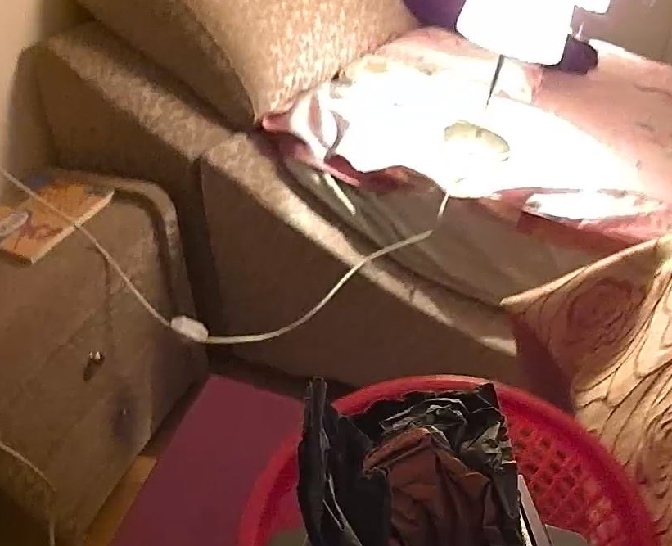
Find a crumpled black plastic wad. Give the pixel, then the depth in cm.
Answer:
(416, 530), 9.0 cm

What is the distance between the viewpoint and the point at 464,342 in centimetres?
71.2

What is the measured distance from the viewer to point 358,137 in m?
0.79

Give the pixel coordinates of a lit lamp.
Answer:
(518, 2)

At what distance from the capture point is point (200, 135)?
76.9 centimetres

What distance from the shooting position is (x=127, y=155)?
787 mm

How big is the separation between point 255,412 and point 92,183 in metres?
0.54

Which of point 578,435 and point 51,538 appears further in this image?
point 51,538

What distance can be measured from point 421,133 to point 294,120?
0.676 ft

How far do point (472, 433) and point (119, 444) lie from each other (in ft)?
2.64

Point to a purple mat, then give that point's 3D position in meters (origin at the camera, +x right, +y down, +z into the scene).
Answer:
(203, 480), at (-0.125, 0.180, 0.420)

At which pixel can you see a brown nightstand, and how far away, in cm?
(15, 333), 54.8 cm

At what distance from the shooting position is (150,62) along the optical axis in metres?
0.79

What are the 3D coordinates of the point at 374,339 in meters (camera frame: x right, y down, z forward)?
(0.060, 0.104, 0.791)

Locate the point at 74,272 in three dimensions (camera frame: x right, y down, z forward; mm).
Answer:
(-362, -17, 635)

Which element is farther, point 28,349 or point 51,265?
point 51,265

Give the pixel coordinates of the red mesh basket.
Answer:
(588, 480)

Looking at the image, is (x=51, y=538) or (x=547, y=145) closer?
(x=51, y=538)

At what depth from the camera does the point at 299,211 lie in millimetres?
755

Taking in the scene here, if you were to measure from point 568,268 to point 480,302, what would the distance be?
0.467 feet

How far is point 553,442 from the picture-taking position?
25.5cm

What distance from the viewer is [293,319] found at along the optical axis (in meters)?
0.84
